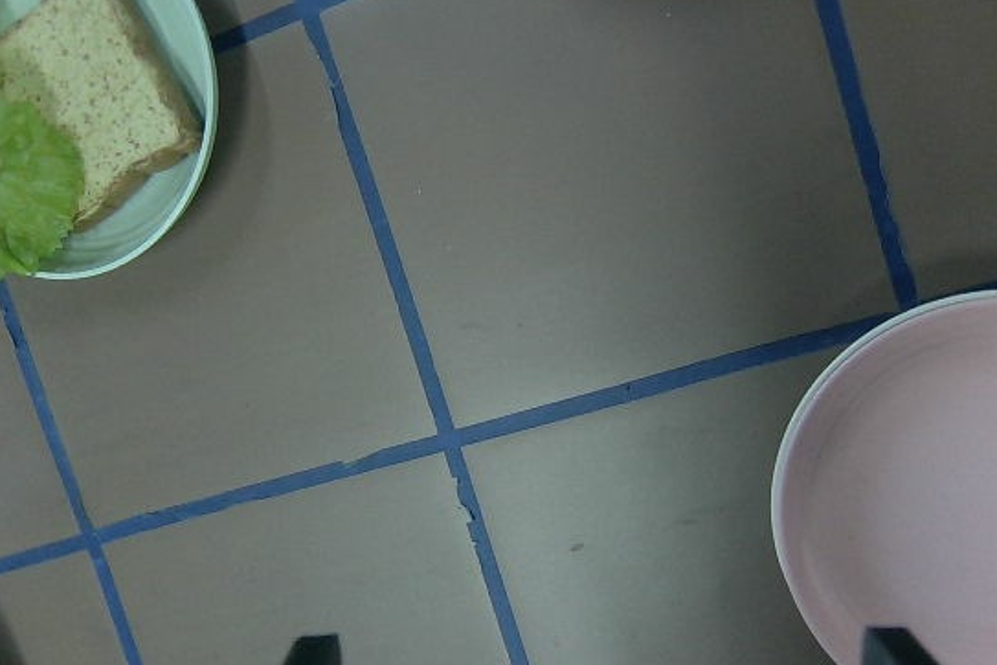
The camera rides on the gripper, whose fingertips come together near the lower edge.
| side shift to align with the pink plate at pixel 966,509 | Right 0.194 meters |
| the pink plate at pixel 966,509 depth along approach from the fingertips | 0.243 meters |
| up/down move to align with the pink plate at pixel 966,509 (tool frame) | Down 0.049 meters |
